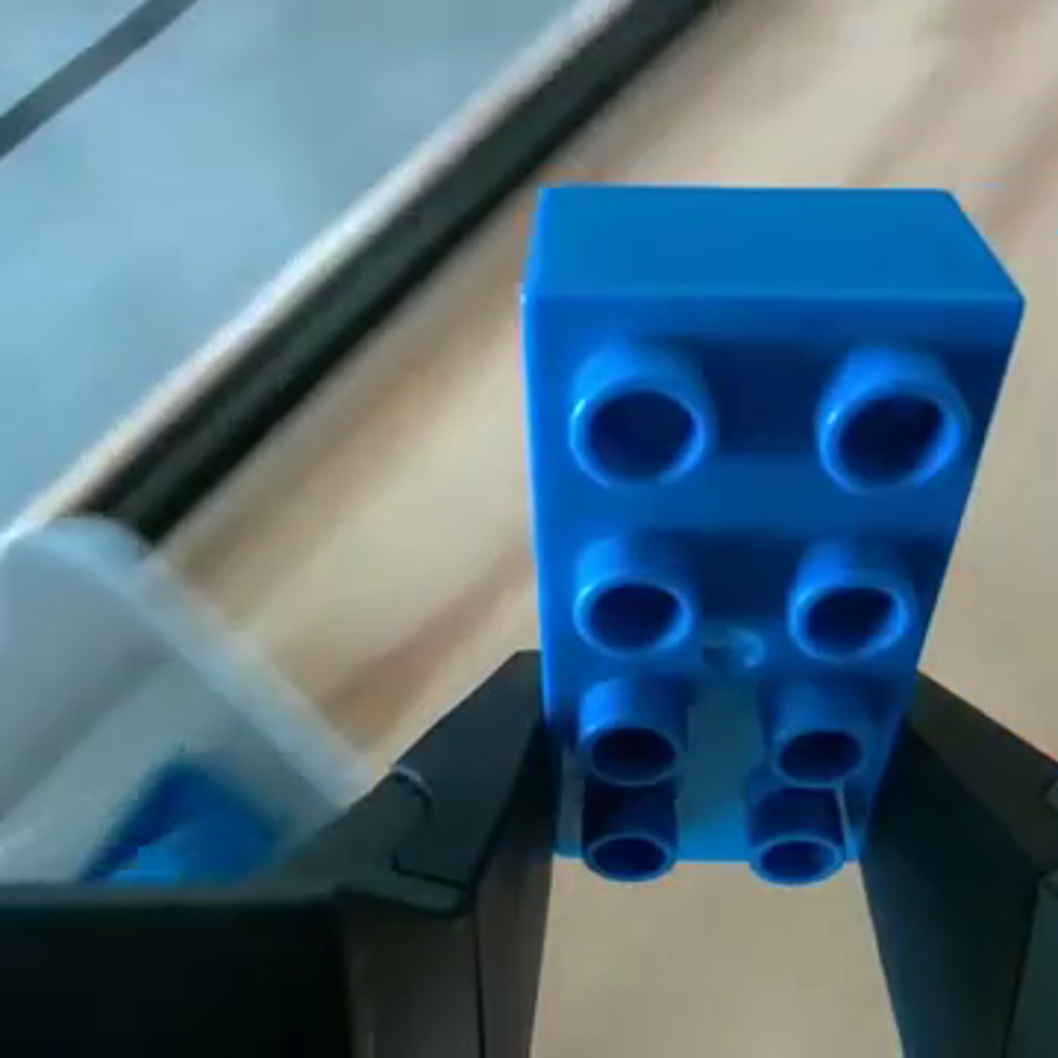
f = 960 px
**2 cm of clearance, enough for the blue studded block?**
nope

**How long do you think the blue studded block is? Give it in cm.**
~6.4 cm

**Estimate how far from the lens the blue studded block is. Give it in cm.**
~7.0 cm

